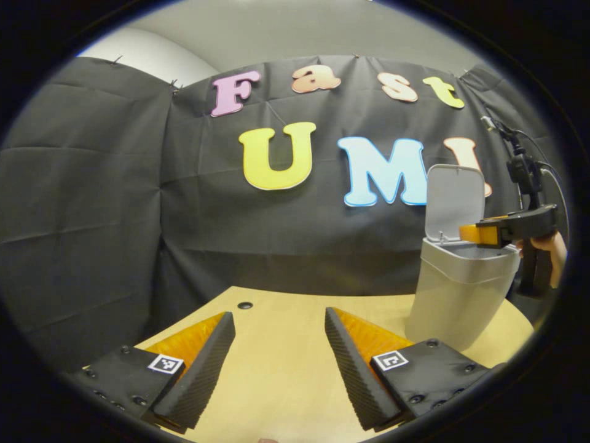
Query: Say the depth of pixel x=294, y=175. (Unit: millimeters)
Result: around 804 mm
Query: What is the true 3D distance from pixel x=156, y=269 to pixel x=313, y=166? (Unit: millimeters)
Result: around 1024 mm
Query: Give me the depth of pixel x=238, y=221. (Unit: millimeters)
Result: around 847 mm
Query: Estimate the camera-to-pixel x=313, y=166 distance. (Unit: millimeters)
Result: around 789 mm
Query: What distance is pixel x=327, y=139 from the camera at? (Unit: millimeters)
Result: around 782 mm
